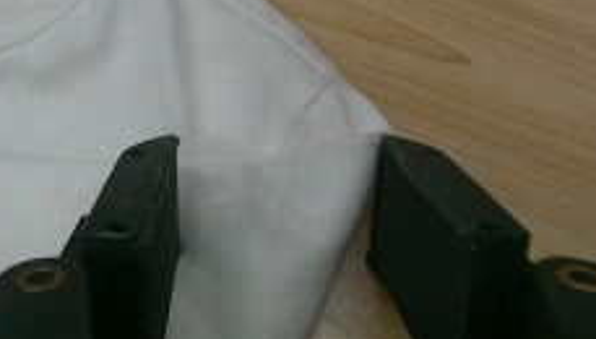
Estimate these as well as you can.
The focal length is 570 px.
What's the range from the camera to pixel (118, 264)?
1: 7 centimeters 2: 4 centimeters
1
which is nearer, pixel (363, 204) or pixel (9, 103)
1: pixel (363, 204) 2: pixel (9, 103)
1
How far off is pixel (430, 149) from pixel (76, 136)?
1: 7 centimeters 2: 12 centimeters
1
Estimate the distance between the camera and pixel (76, 136).
1: 50 centimeters 2: 12 centimeters 3: 24 centimeters
2
How long would a straight line from pixel (266, 27) to pixel (9, 103) be?
1: 12 centimeters 2: 6 centimeters
2
